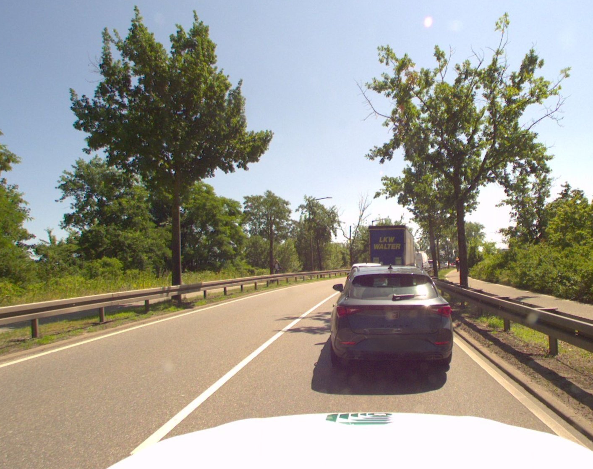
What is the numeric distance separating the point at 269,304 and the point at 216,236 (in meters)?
30.6

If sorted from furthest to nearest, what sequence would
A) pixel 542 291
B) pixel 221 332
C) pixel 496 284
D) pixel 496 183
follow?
pixel 496 284
pixel 496 183
pixel 542 291
pixel 221 332

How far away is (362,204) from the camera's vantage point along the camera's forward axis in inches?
1984

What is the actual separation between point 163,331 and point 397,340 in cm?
643

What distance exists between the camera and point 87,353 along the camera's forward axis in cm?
734

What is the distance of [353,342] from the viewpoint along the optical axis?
477 cm

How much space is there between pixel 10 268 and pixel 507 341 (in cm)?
2415

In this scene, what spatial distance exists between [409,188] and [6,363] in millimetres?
21673

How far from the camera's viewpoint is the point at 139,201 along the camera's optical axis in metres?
35.5

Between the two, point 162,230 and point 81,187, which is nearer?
point 81,187

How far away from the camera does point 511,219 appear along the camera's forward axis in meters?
21.9

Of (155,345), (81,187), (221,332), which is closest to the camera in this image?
(155,345)

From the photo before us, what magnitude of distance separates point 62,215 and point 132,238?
252 inches

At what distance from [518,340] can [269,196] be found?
60321mm

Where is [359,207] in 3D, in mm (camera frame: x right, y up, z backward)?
(7995, 3297, -49871)

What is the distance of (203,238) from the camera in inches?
1767

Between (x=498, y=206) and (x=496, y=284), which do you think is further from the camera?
(x=498, y=206)

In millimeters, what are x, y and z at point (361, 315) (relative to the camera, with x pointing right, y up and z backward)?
(828, -1001, -4998)

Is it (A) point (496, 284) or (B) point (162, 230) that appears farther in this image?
(B) point (162, 230)

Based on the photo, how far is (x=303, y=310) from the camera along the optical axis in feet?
41.8

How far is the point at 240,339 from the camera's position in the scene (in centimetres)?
812

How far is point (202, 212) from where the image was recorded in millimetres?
45445

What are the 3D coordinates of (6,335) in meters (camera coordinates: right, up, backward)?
(-6.06, -2.14, -9.52)
